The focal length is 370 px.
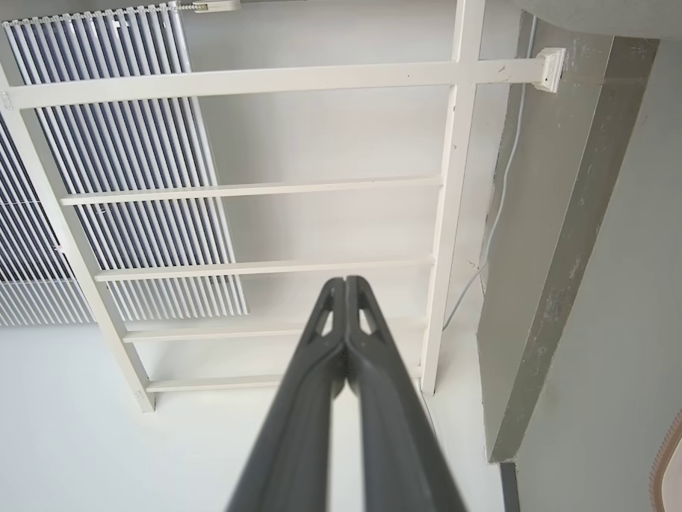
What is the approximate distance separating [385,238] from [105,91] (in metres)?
0.76

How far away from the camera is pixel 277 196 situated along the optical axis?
102.9cm

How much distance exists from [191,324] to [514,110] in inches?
40.23

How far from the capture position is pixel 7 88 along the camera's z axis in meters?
0.63

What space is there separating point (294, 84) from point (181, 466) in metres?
1.10

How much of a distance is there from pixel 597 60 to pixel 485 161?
426mm

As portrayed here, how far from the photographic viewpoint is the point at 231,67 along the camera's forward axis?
0.87 m

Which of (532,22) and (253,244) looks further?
(253,244)

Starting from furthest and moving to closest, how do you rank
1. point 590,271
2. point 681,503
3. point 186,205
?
1. point 186,205
2. point 590,271
3. point 681,503

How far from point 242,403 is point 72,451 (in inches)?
21.18

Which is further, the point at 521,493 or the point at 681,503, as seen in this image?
the point at 521,493

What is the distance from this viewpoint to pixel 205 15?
0.81 meters

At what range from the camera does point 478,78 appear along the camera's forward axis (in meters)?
0.66

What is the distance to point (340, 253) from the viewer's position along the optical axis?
112.2 centimetres

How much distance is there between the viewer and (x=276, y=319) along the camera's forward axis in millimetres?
1172

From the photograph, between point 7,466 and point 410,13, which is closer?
point 410,13

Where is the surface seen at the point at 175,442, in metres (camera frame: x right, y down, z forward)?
(-0.504, 0.566, 1.091)

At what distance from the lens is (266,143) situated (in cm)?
95.7

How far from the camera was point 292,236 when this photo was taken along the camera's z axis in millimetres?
1094

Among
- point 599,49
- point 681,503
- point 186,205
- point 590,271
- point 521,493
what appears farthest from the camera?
point 521,493

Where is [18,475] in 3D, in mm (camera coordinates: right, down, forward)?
(-987, 673, 1050)

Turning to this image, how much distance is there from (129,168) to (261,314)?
0.57 meters

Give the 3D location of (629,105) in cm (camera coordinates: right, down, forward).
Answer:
(44.5, -23.3, 56.2)
